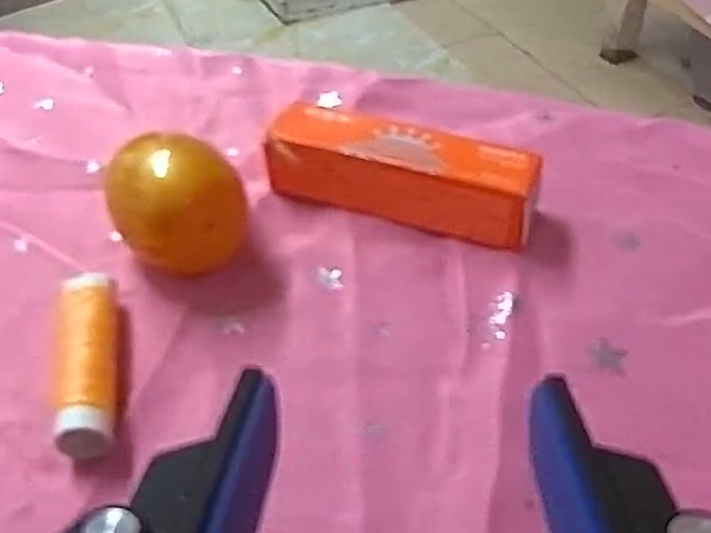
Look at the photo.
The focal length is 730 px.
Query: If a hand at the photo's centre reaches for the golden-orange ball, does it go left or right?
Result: left
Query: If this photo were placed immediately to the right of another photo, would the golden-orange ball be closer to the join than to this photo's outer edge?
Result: yes
